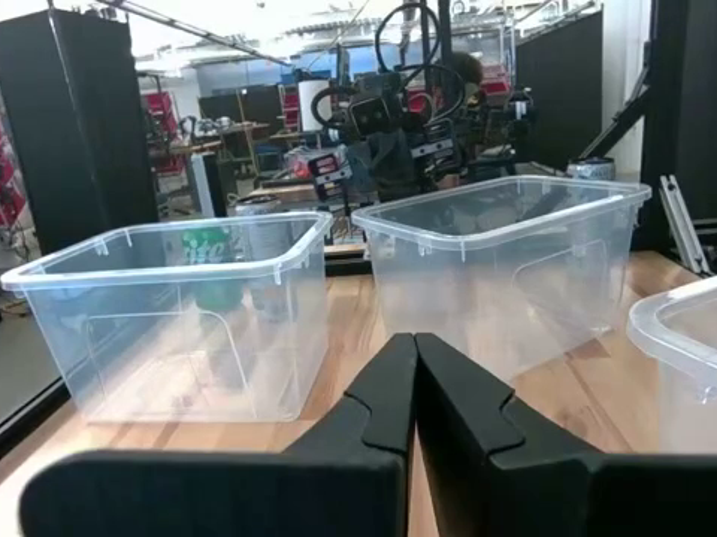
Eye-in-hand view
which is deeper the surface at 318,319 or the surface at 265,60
the surface at 265,60
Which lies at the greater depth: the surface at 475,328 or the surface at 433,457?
the surface at 475,328
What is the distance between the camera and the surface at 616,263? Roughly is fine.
around 463 millimetres
